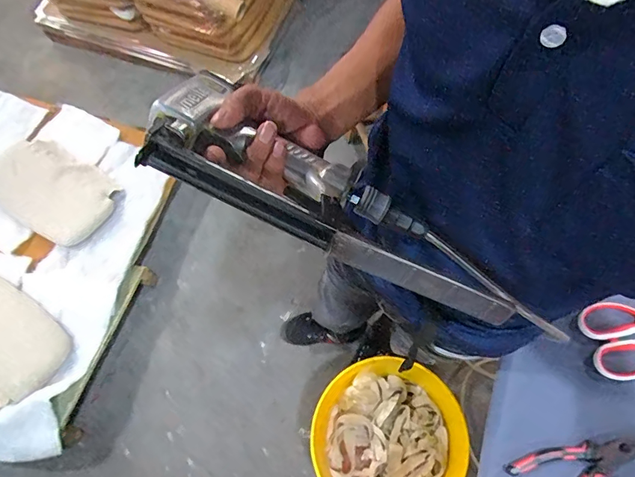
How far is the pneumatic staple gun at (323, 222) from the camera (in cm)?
36.2
